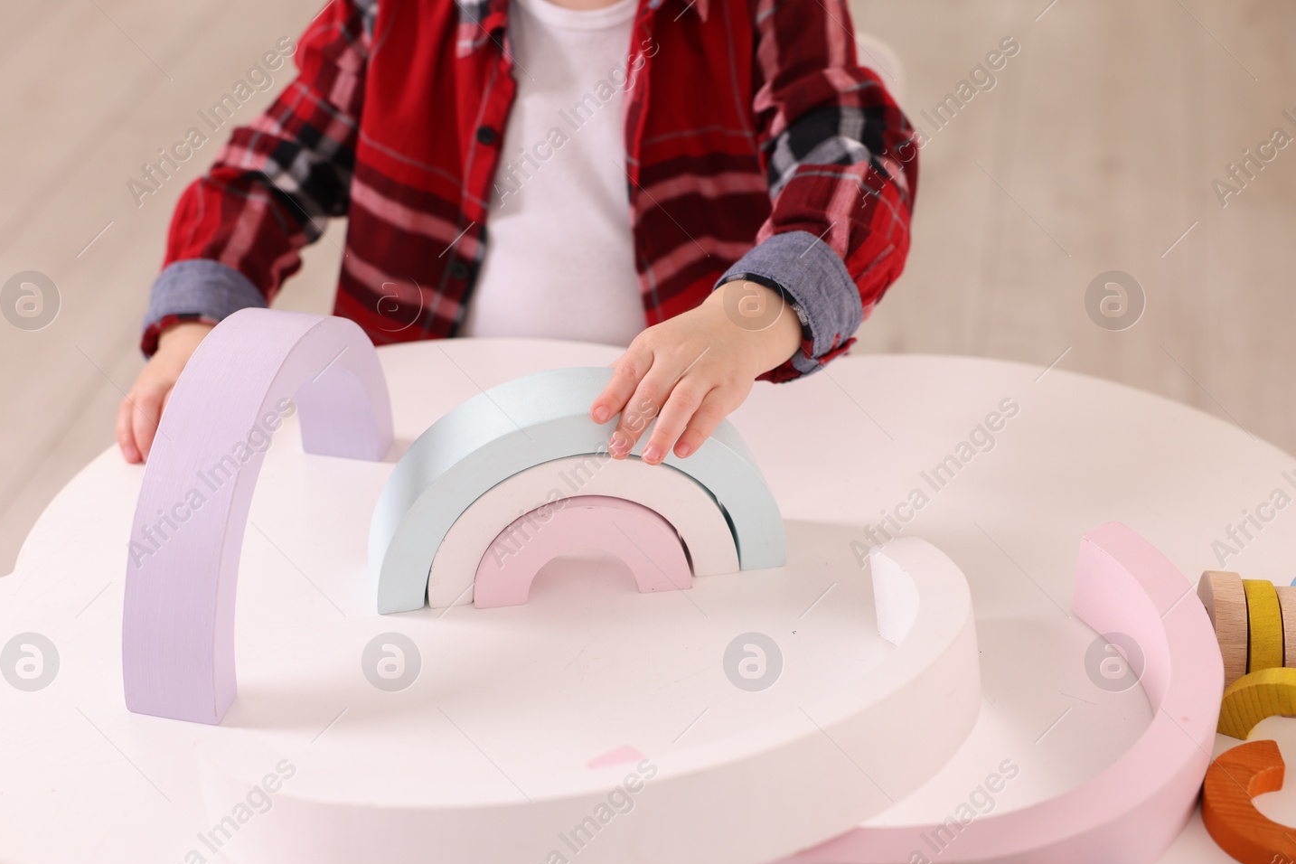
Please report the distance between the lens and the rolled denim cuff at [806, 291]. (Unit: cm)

Around 113.9 cm.

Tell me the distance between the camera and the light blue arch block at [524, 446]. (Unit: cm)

Around 98.1 cm.

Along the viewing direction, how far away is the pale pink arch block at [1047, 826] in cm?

Around 88.8 cm.

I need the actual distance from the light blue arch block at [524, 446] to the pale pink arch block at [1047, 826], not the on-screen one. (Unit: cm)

Around 30.7 cm.

